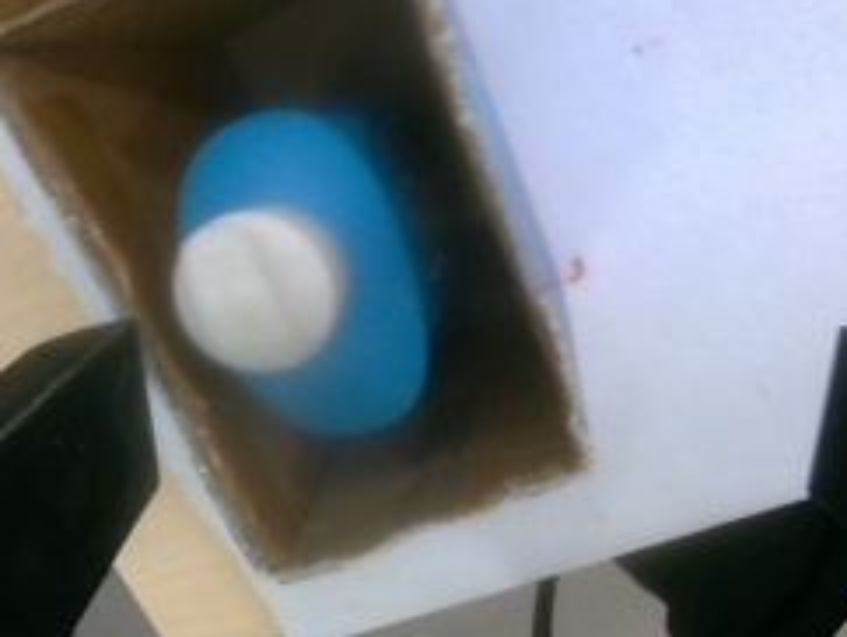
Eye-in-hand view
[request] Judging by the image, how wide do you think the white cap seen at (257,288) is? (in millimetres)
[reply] 32 millimeters
